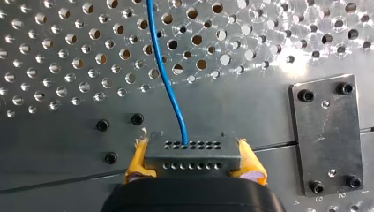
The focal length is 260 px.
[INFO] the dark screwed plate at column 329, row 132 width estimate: 0.052 metres
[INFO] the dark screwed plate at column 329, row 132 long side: 0.101 metres
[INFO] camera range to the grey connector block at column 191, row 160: 0.107 metres
